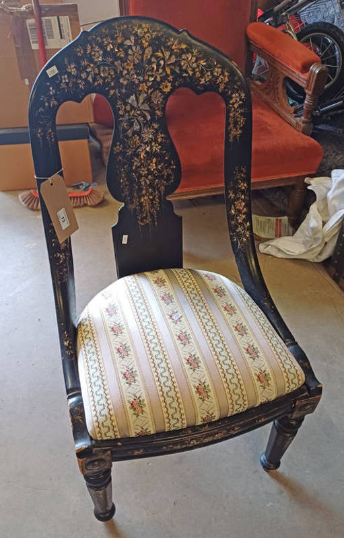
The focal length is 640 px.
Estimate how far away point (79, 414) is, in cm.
107.7
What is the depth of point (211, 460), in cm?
140.8
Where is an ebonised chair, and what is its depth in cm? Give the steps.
Position in the image: (162, 307)
Opposite edges: (126, 21), (186, 448)
Span in pixels = √((186 - 126)² + (448 - 21)²) = 431 px
Actual span ≈ 77.2 cm
Depth = focal length · actual span / span in pixels = 640 · 77.2 / 431 = 114.6 cm
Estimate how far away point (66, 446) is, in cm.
143.2
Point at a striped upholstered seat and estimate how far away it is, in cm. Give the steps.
Position in the image: (177, 354)
Opposite edges: (78, 362), (284, 346)
Span in pixels = √((284 - 78)² + (362 - 346)²) = 207 px
Actual span ≈ 36.5 cm
Depth = focal length · actual span / span in pixels = 640 · 36.5 / 207 = 112.9 cm
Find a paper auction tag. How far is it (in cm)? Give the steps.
Position in the image: (59, 207)
Opposite edges: (50, 178), (68, 237)
Span in pixels = √((68 - 50)² + (237 - 178)²) = 62 px
Actual span ≈ 10.9 cm
Depth = focal length · actual span / span in pixels = 640 · 10.9 / 62 = 112.5 cm
